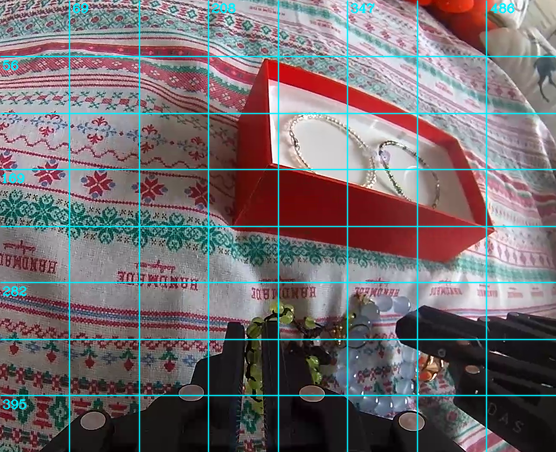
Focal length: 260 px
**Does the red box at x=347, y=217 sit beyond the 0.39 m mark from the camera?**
no

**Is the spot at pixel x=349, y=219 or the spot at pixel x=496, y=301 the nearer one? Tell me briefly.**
The spot at pixel x=349, y=219, I think.

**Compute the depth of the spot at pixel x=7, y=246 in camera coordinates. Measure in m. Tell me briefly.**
Around 0.111 m.

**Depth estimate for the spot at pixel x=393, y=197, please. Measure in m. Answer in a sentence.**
Its depth is about 0.158 m.

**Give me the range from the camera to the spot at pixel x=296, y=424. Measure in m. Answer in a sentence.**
The spot at pixel x=296, y=424 sits about 0.070 m away.

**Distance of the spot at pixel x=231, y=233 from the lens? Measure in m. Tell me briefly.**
About 0.176 m.

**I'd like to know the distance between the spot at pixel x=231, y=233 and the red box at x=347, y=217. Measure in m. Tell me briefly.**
0.066 m or so.

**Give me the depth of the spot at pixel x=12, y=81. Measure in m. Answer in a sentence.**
The camera is 0.143 m from the spot at pixel x=12, y=81.

